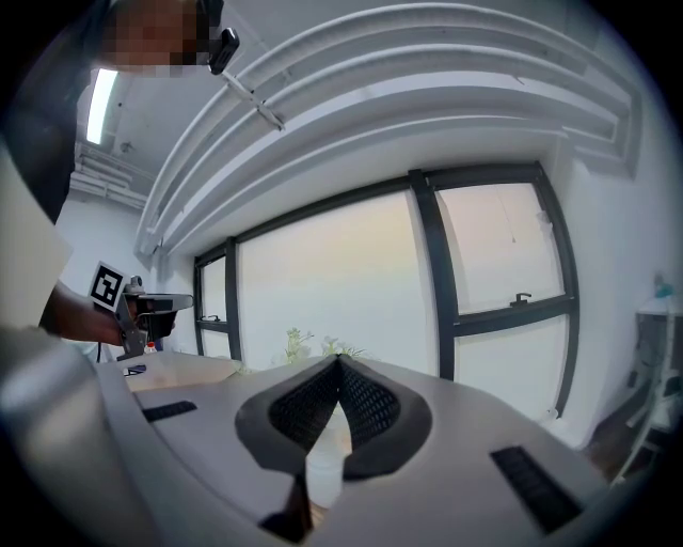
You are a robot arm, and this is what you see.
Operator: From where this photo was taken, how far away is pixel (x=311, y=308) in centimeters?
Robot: 106.4 cm
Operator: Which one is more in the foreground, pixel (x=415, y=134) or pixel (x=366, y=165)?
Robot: pixel (x=415, y=134)
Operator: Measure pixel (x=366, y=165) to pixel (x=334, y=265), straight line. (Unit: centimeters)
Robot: 61.6 cm
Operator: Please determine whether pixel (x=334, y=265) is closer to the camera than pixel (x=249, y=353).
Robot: yes
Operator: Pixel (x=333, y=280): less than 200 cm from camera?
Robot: yes
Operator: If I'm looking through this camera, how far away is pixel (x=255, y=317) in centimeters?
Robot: 126.0 cm
